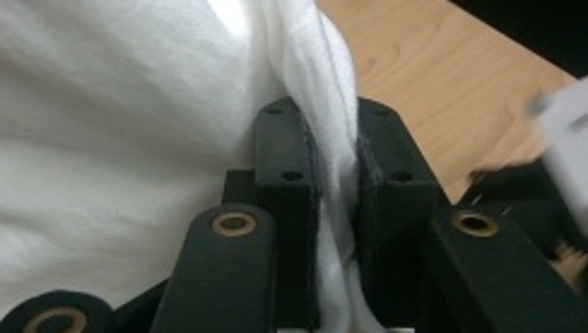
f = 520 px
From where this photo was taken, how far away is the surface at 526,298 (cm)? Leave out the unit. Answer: 5.9
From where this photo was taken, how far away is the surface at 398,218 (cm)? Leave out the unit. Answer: 7.9
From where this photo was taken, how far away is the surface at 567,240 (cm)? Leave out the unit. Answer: 22.4
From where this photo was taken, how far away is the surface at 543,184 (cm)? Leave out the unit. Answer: 23.1
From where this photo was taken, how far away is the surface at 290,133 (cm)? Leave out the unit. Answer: 9.3
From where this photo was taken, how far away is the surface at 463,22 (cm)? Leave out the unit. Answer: 46.5
